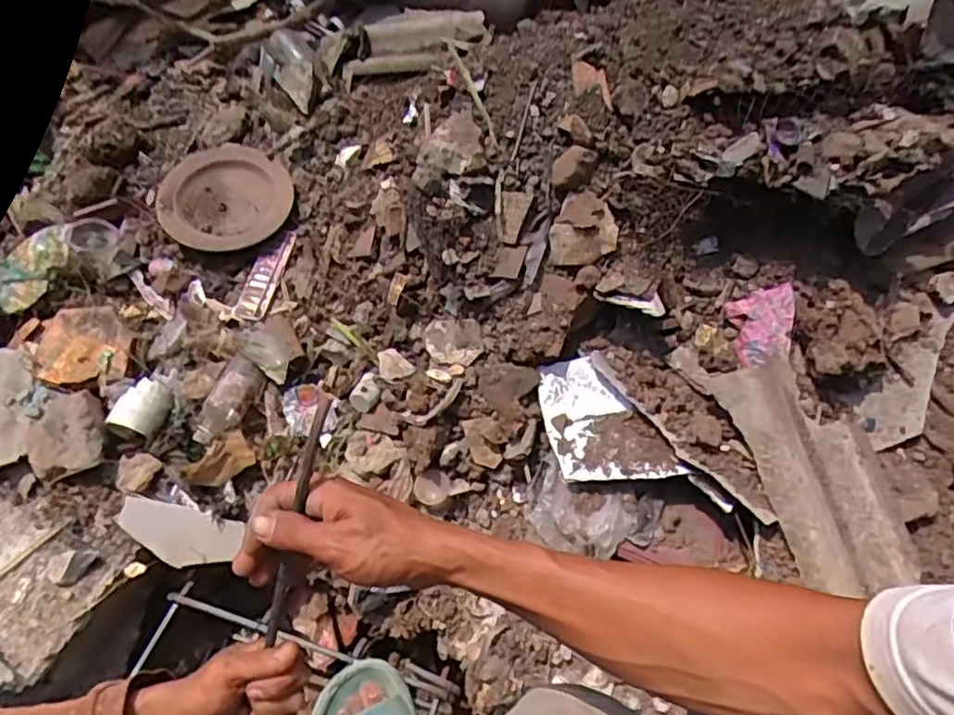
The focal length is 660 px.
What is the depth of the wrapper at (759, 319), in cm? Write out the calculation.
Edges: (724, 316), (794, 298)
Real size ≈ 8.2 cm
Size in pixels = √((794 - 724)² + (316 - 298)²) = 72 px
Distance = focal length · real size / size in pixels = 660 · 8.2 / 72 = 75.2 cm
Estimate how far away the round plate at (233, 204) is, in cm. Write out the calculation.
Edges: (155, 198), (294, 198)
Real size ≈ 20.7 cm
Size in pixels = 294 - 155 = 139 px
Distance = focal length · real size / size in pixels = 660 · 20.7 / 139 = 98.3 cm
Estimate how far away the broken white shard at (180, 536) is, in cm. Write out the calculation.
Edges: (115, 517), (236, 553)
Real size ≈ 16.4 cm
Size in pixels = √((236 - 115)² + (553 - 517)²) = 126 px
Distance = focal length · real size / size in pixels = 660 · 16.4 / 126 = 85.9 cm
